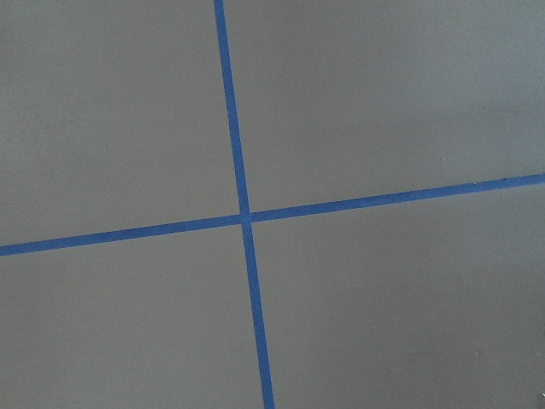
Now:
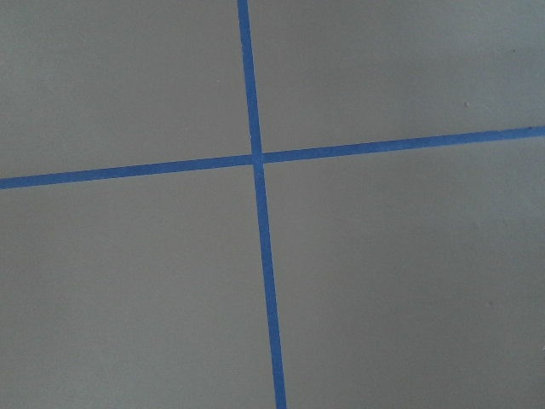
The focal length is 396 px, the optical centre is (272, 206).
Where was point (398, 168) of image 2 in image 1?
[381, 222]
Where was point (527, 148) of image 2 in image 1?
[503, 199]
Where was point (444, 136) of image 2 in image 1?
[422, 190]
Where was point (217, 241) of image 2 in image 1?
[209, 300]
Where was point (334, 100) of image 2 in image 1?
[316, 160]
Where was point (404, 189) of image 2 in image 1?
[388, 242]
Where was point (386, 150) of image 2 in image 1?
[368, 205]
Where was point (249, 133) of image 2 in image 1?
[236, 194]
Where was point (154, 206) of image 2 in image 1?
[147, 268]
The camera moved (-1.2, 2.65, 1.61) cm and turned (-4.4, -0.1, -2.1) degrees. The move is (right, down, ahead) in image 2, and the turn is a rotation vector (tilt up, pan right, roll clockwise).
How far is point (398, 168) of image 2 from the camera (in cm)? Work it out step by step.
Same point in image 1: (381, 222)
Lens distortion: small
Corrected for the turn = (381, 222) rotated by (4.4, 0.1, 2.1) degrees = (382, 196)
Parallax in y = 196 - 168 = 28 px
Pixels from centre = 196 - 206 = -10 px
Depth = (focal length * move down - pixels from centre * move ahead) / parallax = (396 * 2.65 - (-10) * 1.61) / 28 = (1049.4 - (-16.1)) / 28 = 1065.5 / 28 = 38.1 cm
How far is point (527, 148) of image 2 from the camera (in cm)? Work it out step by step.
Same point in image 1: (503, 199)
Lens distortion: small
Corrected for the turn = (503, 199) rotated by (4.4, 0.1, 2.1) degrees = (505, 177)
Parallax in y = 177 - 148 = 29 px
Pixels from centre = 177 - 206 = -29 px
Depth = (focal length * move down - pixels from centre * move ahead) / parallax = (396 * 2.65 - (-29) * 1.61) / 29 = (1049.4 - (-46.69)) / 29 = 1096.09 / 29 = 37.8 cm
